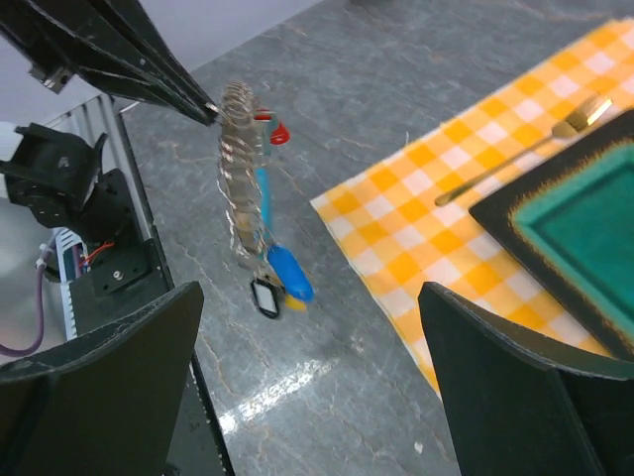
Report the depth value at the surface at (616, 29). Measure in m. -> 0.454m.
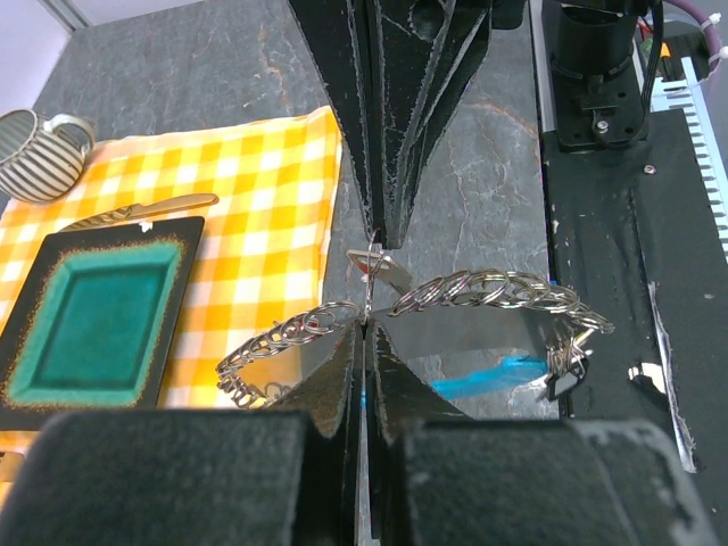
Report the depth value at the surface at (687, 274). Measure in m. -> 0.316m.
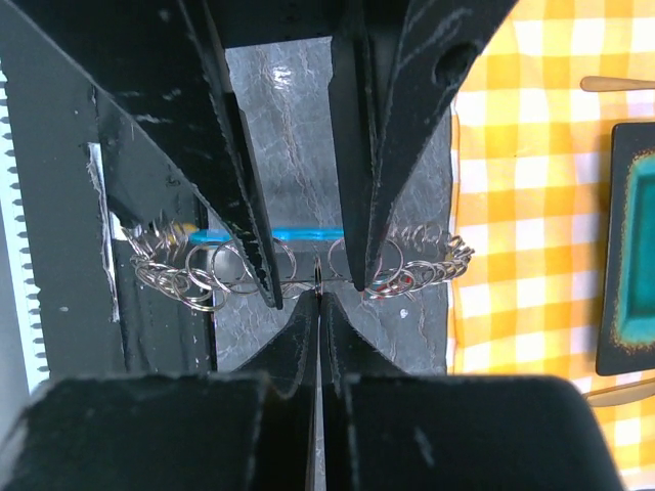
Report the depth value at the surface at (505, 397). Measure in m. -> 0.033m.
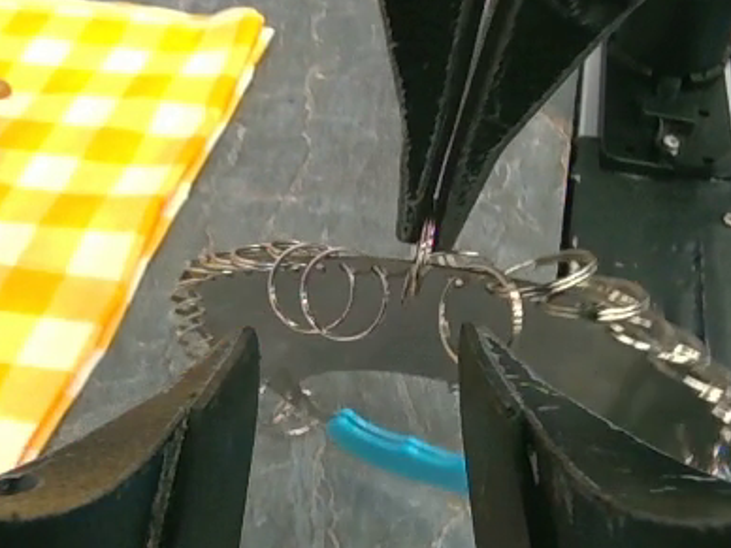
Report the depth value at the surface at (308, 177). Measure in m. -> 0.389m.
